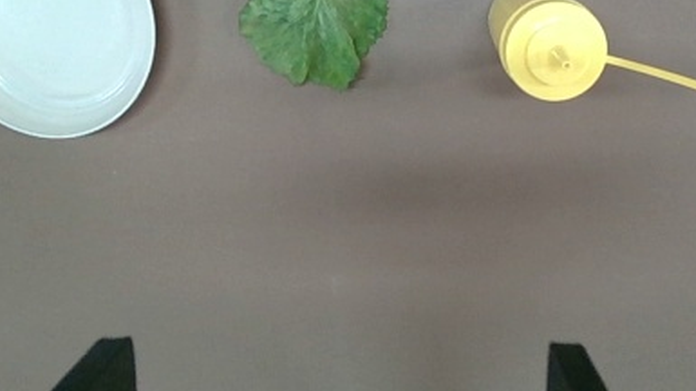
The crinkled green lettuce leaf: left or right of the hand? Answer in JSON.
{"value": "left"}
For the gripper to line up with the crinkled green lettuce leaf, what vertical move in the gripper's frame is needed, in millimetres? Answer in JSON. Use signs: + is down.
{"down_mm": -81}
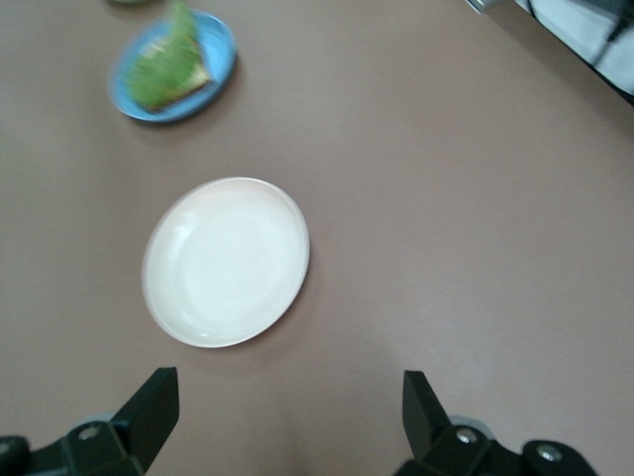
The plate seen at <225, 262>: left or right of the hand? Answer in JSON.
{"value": "left"}
